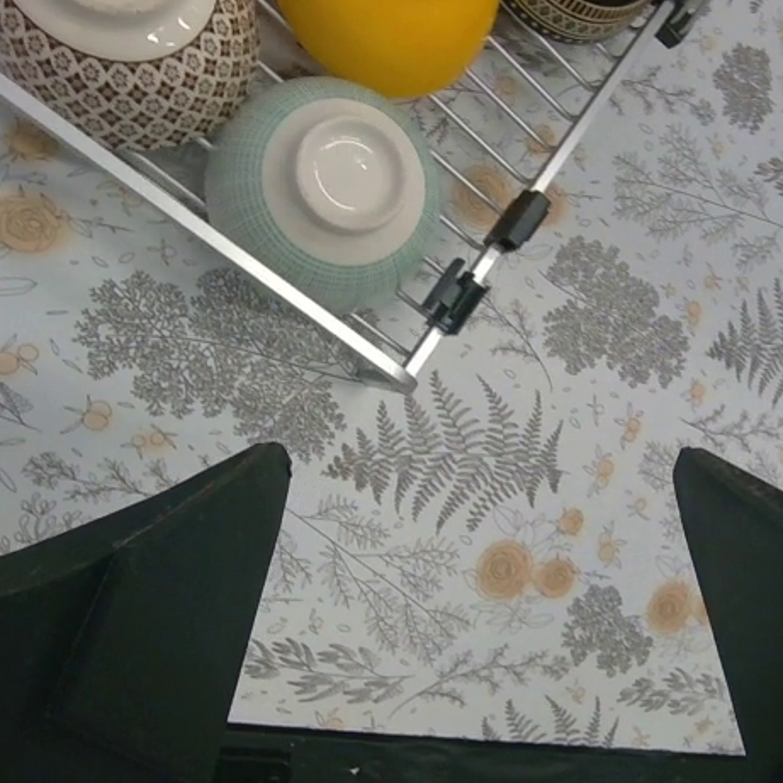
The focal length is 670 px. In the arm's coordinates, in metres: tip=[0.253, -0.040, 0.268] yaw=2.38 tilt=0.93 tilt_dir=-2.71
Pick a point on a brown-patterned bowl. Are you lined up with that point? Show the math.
Brown-patterned bowl: pixel (143, 53)
Going straight down, the gripper lands at: (284, 398)
Error right in the image ≈ -0.068 m
Error up in the image ≈ 0.137 m
Image right, in the arm's axes = (cos(yaw), sin(yaw)) = (cos(2.38), sin(2.38)) = (-0.724, 0.690)
Image up, in the arm's axes = (-sin(yaw), cos(yaw)) = (-0.690, -0.724)
Move = error right * image right + error up * image up = -0.068 * (-0.724, 0.690) + 0.137 * (-0.690, -0.724) = (-0.045, -0.146) m
Target = tip + move = (0.253, -0.040) + (-0.045, -0.146) = (0.208, -0.186) m
Length of the move = sqrt((-0.045)^2 + (-0.146)^2) = 0.153 m
Lined up (within 0.02 m)? 0.153 >= 0.02, so no
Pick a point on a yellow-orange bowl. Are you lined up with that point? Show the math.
Yellow-orange bowl: pixel (399, 31)
Going straight down, the gripper lands at: (284, 398)
Error right in the image ≈ 0.033 m
Error up in the image ≈ 0.168 m
Image right, in the arm's axes = (cos(yaw), sin(yaw)) = (cos(2.38), sin(2.38)) = (-0.724, 0.690)
Image up, in the arm's axes = (-sin(yaw), cos(yaw)) = (-0.690, -0.724)
Move = error right * image right + error up * image up = 0.033 * (-0.724, 0.690) + 0.168 * (-0.690, -0.724) = (-0.140, -0.099) m
Target = tip + move = (0.253, -0.040) + (-0.140, -0.099) = (0.113, -0.139) m
Length of the move = sqrt((-0.140)^2 + (-0.099)^2) = 0.171 m
Lined up (within 0.02 m)? 0.171 >= 0.02, so no
